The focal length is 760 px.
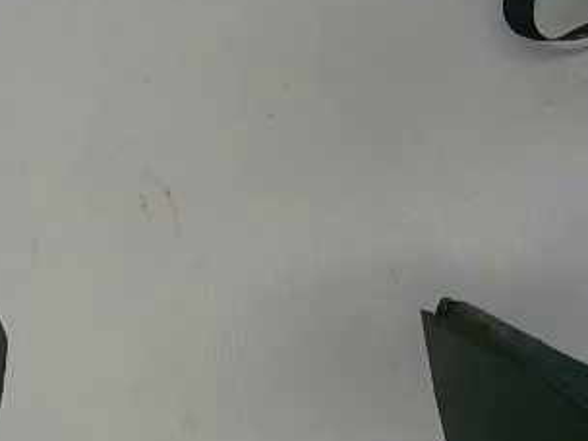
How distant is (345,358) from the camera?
0.36 meters

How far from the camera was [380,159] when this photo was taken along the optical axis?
0.36m

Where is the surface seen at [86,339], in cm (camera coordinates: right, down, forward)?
(-11.6, 6.6, 41.1)

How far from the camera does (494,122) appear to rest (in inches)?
13.60

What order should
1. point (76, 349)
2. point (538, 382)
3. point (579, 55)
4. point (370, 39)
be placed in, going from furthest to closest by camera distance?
1. point (76, 349)
2. point (370, 39)
3. point (579, 55)
4. point (538, 382)

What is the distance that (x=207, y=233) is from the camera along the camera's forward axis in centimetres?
39.0

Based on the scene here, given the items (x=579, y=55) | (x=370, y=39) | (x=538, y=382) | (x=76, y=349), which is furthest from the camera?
(x=76, y=349)

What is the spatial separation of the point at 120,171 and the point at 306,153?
4.27 inches

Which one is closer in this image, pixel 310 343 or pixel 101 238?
pixel 310 343

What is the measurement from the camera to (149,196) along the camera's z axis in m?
0.40

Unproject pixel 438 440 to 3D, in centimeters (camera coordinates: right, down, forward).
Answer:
(6.4, 9.8, 34.2)

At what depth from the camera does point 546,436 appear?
0.10 meters

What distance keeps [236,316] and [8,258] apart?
0.15 meters

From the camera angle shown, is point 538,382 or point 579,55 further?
point 579,55

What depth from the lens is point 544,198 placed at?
0.34 metres

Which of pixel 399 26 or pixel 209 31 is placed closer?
pixel 399 26

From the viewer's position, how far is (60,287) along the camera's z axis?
1.377 ft

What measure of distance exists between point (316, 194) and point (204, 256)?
68 millimetres

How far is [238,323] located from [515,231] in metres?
0.14

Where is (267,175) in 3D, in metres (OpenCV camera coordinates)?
(-0.014, -0.023, 0.382)

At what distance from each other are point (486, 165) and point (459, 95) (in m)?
0.03

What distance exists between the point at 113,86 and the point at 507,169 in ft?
0.71

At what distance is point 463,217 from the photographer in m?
0.35
